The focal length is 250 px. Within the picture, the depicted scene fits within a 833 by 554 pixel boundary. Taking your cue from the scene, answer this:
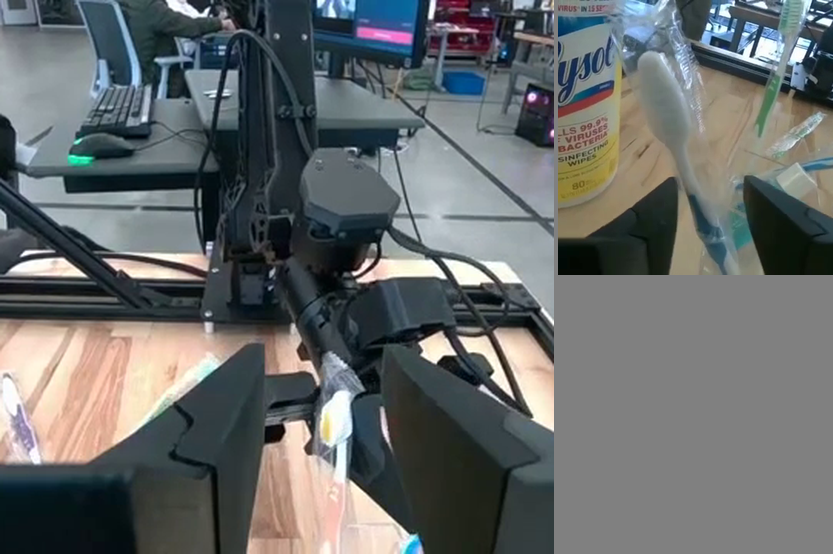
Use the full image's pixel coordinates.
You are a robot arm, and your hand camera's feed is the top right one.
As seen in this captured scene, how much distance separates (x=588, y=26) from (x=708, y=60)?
474 millimetres

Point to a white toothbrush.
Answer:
(673,115)

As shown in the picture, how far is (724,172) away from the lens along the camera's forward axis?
301 millimetres

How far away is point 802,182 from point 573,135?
174mm

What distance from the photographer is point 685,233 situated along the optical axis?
224mm

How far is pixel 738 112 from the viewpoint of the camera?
1.429 feet

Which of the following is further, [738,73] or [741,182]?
[738,73]

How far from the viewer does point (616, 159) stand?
24.2 centimetres

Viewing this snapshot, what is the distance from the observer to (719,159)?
319mm

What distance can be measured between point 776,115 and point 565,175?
37.1 centimetres

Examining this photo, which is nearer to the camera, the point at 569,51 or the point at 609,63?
the point at 569,51

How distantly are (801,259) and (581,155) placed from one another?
0.174 m

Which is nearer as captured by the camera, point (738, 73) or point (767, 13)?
point (738, 73)

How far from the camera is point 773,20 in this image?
5.257ft

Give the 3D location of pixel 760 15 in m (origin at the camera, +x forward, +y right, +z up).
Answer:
(1.633, 0.425, 0.806)

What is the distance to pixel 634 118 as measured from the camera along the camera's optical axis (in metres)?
0.356

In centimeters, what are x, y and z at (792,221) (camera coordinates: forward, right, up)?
(6.7, 2.6, -2.3)

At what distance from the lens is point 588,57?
0.154 meters
